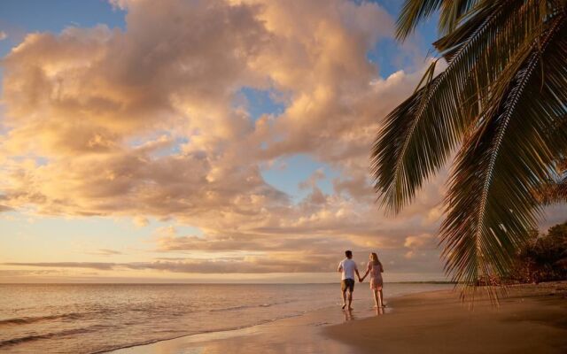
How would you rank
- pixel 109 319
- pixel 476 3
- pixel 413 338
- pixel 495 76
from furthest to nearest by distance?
1. pixel 109 319
2. pixel 413 338
3. pixel 476 3
4. pixel 495 76

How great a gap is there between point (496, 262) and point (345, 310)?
12961mm

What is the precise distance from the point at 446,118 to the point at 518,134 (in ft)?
3.33

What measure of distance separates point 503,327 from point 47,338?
12505 mm

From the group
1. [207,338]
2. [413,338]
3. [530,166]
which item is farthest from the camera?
[207,338]

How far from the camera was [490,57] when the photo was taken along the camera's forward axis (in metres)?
4.73

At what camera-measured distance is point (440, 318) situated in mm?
10391

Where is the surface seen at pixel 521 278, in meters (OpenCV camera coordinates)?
(16.07, 6.85, 29.38)

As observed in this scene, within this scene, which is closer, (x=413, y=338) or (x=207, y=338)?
(x=413, y=338)

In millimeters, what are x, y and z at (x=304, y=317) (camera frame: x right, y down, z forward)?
(705, 4758, 14734)

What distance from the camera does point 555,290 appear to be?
60.3ft

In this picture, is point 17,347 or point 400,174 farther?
point 17,347

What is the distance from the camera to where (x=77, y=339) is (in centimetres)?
1263

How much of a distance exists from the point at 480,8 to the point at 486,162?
1642 mm

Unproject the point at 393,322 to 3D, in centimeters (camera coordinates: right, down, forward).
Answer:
(258, 341, 1019)

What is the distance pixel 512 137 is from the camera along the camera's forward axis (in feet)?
13.1

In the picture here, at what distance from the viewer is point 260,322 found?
48.2ft

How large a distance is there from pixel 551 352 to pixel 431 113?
3.75m

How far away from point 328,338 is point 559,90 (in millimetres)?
6384

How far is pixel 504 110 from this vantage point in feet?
13.9

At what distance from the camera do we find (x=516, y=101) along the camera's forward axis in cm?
416

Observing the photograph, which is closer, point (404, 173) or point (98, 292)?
point (404, 173)

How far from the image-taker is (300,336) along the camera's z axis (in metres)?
9.28
